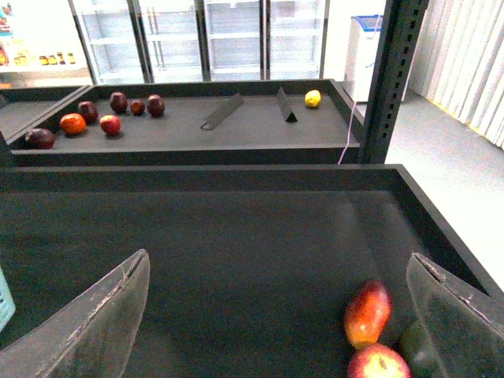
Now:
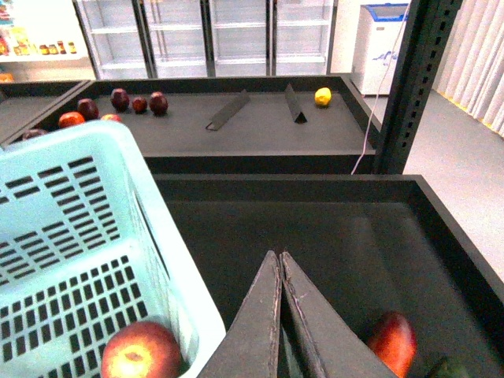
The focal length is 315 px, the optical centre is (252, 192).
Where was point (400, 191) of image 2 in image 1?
[382, 179]
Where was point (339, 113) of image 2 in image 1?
[327, 113]
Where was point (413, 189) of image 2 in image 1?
[394, 177]
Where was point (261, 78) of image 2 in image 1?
[254, 82]
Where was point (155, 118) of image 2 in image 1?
[152, 119]
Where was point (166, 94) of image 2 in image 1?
[163, 97]
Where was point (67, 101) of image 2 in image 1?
[68, 103]
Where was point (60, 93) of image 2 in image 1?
[60, 97]
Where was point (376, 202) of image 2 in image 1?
[361, 190]
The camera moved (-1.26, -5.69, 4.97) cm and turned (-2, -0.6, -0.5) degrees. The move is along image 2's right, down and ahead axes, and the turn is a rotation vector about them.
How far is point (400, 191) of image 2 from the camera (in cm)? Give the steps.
Same point in image 1: (382, 179)
Lens distortion: small
Corrected for the turn = (382, 179) rotated by (2, 0.6, 0.5) degrees = (386, 169)
Shift in y = 169 - 191 = -22 px
Pixels from centre = 169 - 192 = -23 px
Depth = (focal length × move down - pixels from centre × move ahead) / shift = (315 × (-5.69) - (-23) × 4.97) / (-22) = (-1792.35 - (-114.31)) / (-22) = -1678.04 / (-22) = 76.3 cm
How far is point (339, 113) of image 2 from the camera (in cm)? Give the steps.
Same point in image 1: (327, 113)
Lens distortion: small
Corrected for the turn = (327, 113) rotated by (2, 0.6, 0.5) degrees = (332, 102)
Shift in y = 102 - 113 = -11 px
Pixels from centre = 102 - 192 = -90 px
Depth = (focal length × move down - pixels from centre × move ahead) / shift = (315 × (-5.69) - (-90) × 4.97) / (-11) = (-1792.35 - (-447.3)) / (-11) = -1345.05 / (-11) = 122.3 cm
